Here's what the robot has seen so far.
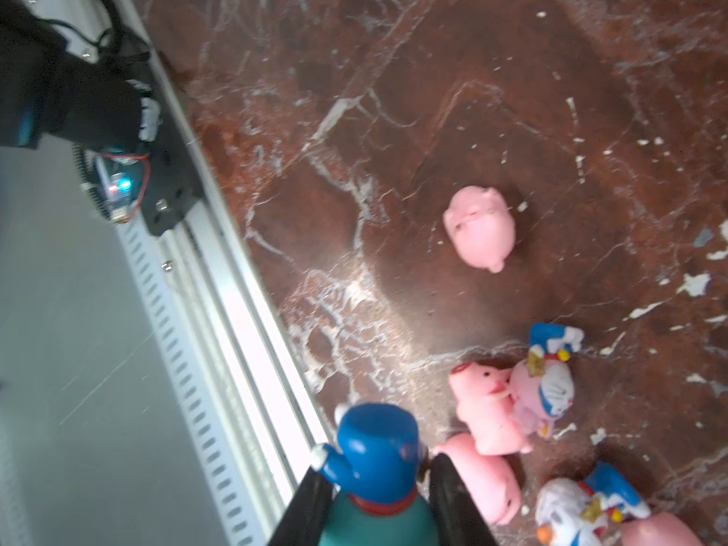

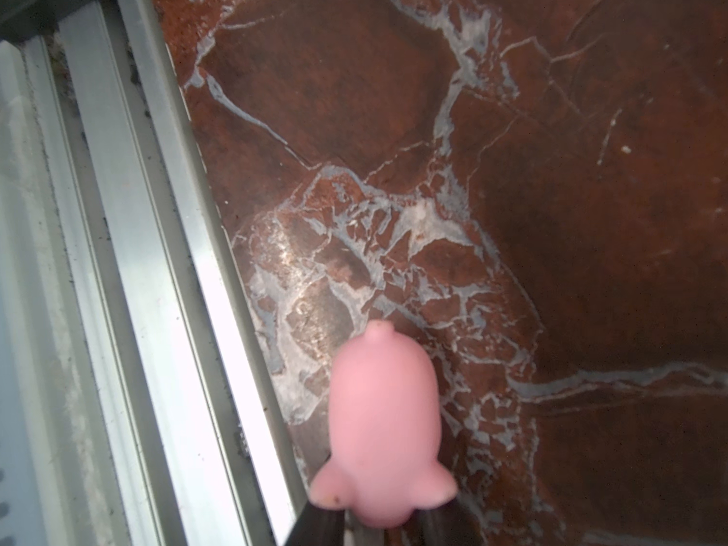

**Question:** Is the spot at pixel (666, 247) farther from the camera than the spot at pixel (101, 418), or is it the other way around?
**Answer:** The spot at pixel (101, 418)

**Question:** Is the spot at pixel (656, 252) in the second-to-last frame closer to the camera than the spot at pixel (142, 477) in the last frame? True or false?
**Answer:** False

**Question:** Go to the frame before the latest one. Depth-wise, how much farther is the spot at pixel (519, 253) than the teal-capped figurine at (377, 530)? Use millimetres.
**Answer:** 109 millimeters

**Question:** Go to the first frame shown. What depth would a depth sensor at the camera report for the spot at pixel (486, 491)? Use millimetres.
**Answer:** 161 millimeters

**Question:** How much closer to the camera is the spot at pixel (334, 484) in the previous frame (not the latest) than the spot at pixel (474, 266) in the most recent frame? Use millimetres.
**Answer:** 26 millimeters

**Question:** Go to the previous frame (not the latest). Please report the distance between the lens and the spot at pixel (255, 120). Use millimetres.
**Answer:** 268 millimeters

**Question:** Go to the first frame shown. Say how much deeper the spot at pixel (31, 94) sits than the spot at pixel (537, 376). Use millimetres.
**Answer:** 79 millimeters

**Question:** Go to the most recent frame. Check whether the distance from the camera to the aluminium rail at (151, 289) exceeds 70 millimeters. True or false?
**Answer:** True

